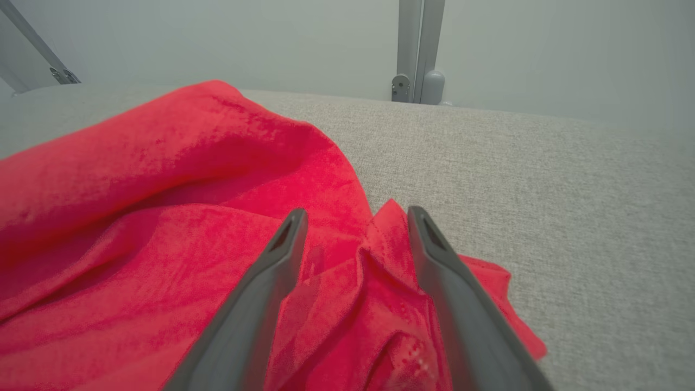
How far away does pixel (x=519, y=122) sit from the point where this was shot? ~23.1 cm.
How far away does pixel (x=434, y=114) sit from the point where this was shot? ~24.5 cm.
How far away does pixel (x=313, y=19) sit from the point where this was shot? ~48.4 cm.
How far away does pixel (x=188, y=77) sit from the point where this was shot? ~66.0 cm.
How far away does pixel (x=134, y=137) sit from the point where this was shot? ~12.6 cm.
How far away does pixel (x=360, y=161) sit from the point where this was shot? ~19.8 cm.
